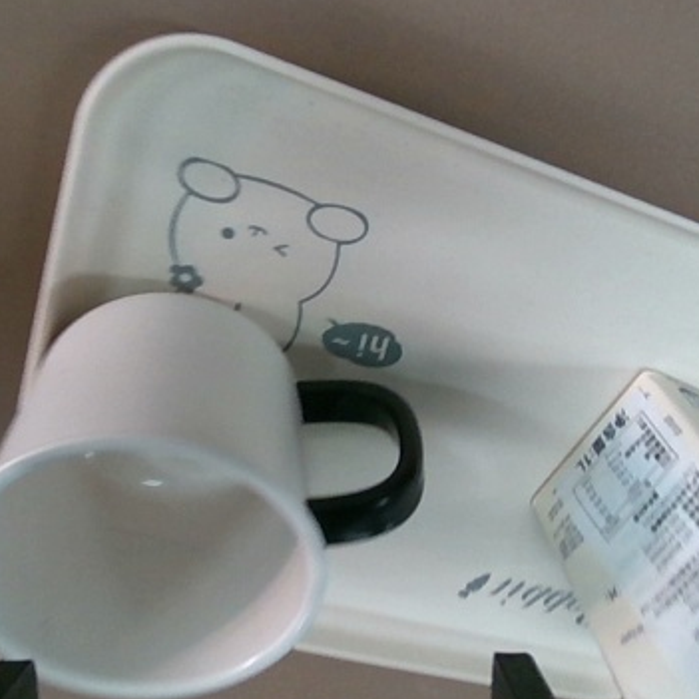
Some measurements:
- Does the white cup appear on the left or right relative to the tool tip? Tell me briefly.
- Left, I think.
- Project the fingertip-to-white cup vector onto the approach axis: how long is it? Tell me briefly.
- Still 113 mm.
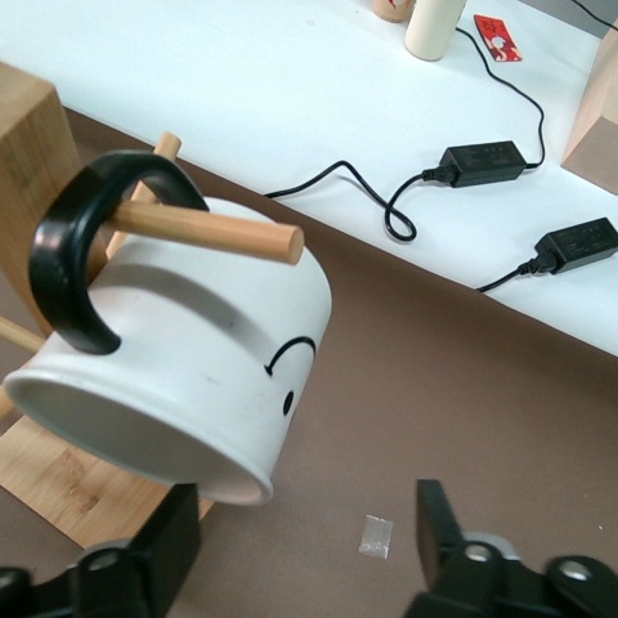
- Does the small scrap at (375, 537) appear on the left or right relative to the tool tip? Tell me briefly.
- Right, I think.
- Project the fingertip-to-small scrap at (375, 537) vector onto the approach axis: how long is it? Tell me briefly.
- Still 236 mm.
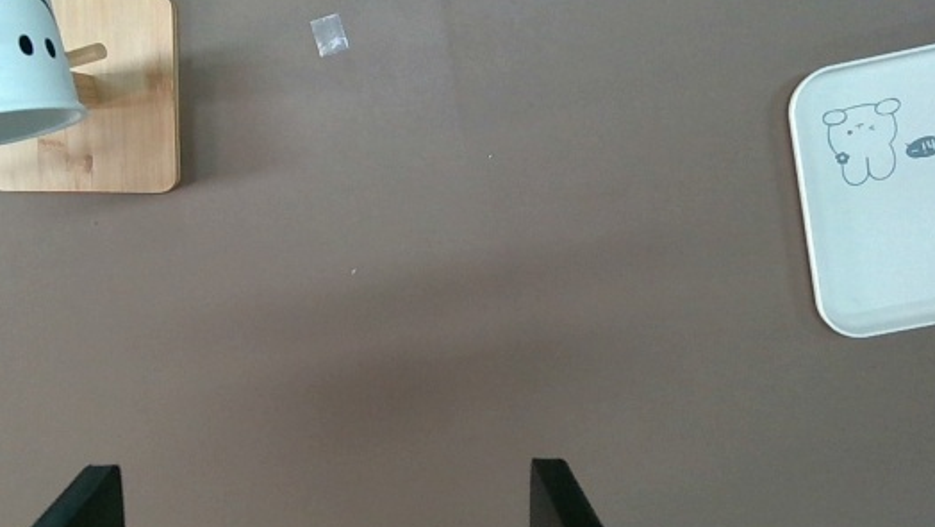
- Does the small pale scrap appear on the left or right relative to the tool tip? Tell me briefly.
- Left, I think.
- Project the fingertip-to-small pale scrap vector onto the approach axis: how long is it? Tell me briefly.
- Still 412 mm.
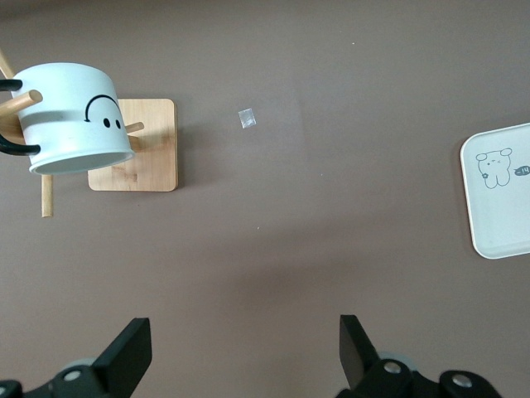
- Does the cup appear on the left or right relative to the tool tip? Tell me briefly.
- Left, I think.
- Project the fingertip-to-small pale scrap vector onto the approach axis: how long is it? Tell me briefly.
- Still 412 mm.
